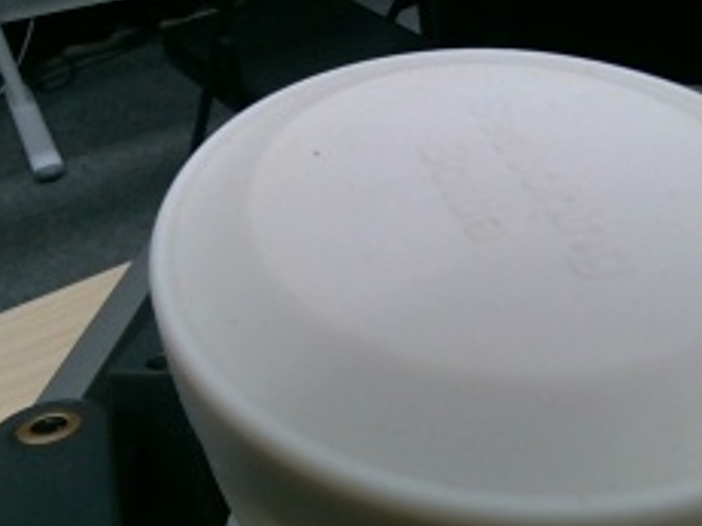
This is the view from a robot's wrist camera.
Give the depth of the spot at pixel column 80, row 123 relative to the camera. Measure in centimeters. 230.1 centimeters.
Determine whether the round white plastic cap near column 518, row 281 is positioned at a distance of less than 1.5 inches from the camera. No.
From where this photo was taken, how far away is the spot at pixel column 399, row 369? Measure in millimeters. 62 millimeters.
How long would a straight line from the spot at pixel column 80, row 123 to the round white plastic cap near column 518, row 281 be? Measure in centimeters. 246.4 centimeters.
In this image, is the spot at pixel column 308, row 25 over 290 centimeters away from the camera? No.
